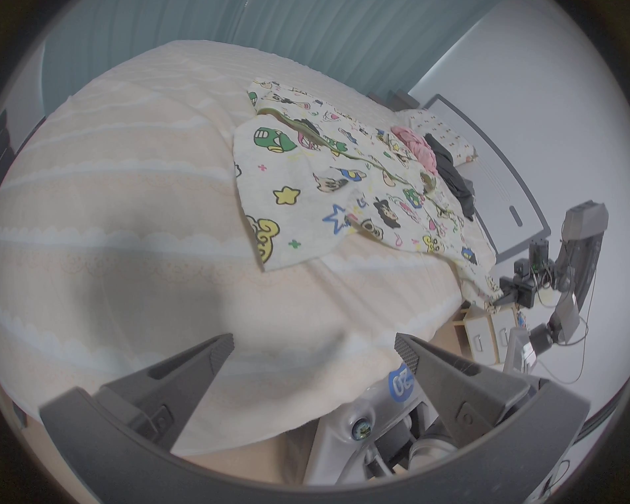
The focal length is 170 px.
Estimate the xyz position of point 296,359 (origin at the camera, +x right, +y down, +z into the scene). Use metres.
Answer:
(-0.012, 0.073, 0.104)

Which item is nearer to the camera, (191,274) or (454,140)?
(191,274)

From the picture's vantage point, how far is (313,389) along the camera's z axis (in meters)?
0.101

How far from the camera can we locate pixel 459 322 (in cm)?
104.7

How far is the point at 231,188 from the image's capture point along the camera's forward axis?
13.5 centimetres

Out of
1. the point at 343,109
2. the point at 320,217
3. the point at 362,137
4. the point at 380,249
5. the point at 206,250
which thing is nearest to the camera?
the point at 206,250

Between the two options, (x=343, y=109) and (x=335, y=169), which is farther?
(x=343, y=109)

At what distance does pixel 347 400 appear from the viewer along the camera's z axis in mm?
115

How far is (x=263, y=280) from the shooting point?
0.117 m

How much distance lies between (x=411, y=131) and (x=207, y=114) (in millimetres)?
772

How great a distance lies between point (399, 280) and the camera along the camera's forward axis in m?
0.187

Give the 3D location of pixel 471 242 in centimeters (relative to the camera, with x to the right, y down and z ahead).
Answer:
(59.4, -3.7, 50.8)

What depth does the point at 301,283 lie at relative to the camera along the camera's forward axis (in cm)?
12.9

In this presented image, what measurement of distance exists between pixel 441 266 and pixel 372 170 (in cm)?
21.0

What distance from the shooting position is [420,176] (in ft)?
1.416

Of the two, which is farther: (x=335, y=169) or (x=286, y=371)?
(x=335, y=169)

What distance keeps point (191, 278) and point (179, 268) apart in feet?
0.036

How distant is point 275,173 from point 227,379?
0.164 meters

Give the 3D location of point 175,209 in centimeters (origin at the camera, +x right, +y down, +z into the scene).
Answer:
(-10.5, -3.2, 10.5)

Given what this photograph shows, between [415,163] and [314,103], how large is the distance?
0.364m

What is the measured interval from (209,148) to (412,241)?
0.284 meters

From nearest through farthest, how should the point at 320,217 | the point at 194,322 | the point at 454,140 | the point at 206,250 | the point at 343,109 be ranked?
1. the point at 194,322
2. the point at 206,250
3. the point at 320,217
4. the point at 343,109
5. the point at 454,140

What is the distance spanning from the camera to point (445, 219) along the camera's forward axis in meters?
0.366
